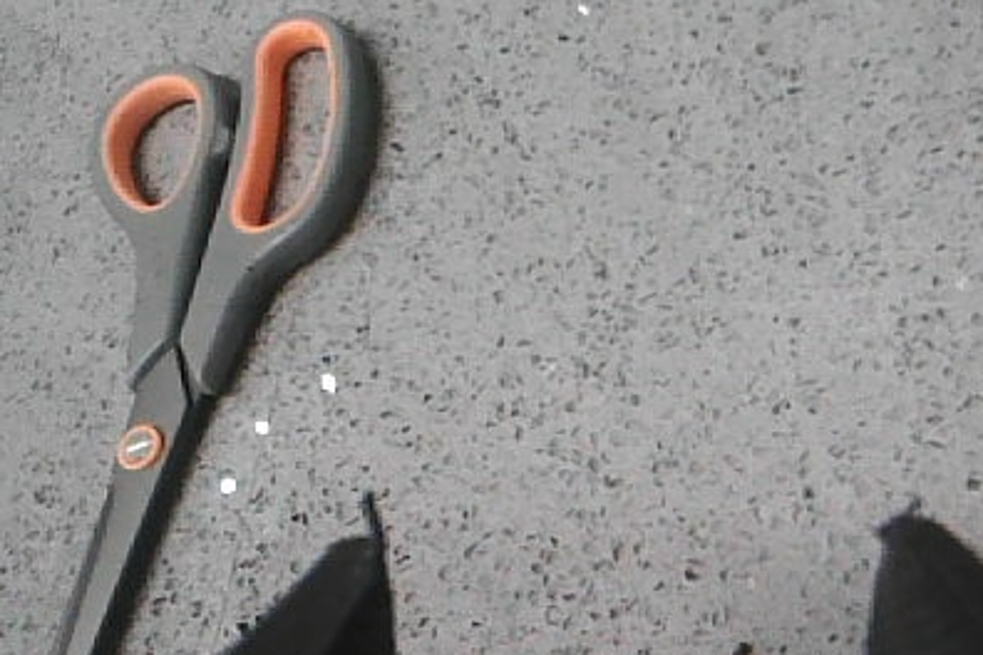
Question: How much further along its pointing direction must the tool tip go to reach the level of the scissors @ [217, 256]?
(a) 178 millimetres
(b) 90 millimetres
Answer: (a)

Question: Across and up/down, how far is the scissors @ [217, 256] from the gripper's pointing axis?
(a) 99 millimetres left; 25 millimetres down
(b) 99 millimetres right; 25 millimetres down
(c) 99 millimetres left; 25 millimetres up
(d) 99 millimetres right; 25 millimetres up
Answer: (a)

